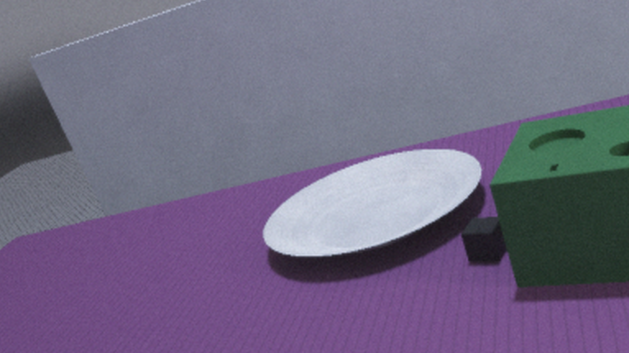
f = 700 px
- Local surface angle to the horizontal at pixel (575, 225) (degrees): 90
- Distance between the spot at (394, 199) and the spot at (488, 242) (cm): 18
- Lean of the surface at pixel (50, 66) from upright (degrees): 0
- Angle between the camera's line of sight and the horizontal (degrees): 18
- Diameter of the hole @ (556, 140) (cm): 4
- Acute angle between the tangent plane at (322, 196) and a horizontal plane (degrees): 26
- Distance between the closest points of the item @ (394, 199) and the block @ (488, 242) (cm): 3
